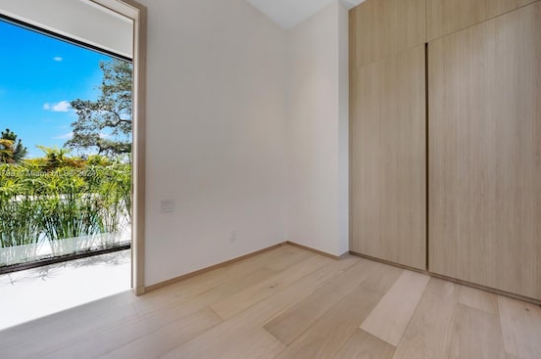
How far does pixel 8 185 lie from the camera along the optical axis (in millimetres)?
2319

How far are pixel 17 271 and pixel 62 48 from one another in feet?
7.76

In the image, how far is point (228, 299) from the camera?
1.84 meters

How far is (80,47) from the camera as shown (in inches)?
105

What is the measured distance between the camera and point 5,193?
2316mm

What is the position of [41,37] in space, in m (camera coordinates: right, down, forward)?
(-2.33, -1.46, 2.41)

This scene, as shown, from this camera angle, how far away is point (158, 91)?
78.3 inches

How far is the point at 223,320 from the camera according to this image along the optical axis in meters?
1.59

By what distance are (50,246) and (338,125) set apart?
3.44m

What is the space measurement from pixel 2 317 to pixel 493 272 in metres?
3.70

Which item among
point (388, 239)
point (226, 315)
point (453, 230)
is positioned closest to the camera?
point (226, 315)

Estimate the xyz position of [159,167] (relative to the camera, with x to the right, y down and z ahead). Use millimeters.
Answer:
(-959, -105, 2012)

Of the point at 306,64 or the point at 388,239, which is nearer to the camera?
the point at 388,239

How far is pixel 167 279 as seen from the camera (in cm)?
208

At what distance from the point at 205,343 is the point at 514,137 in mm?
2657

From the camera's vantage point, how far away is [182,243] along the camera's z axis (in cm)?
217

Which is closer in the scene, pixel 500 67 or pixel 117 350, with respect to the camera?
pixel 117 350

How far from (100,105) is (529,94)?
4.19 meters

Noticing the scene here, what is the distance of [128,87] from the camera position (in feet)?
9.81

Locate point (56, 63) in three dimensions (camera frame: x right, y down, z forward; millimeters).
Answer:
(-2278, -1253, 2513)

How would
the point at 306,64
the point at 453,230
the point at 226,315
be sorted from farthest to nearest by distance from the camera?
the point at 306,64 → the point at 453,230 → the point at 226,315

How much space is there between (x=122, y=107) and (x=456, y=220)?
3.90m

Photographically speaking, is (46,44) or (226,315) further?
(46,44)
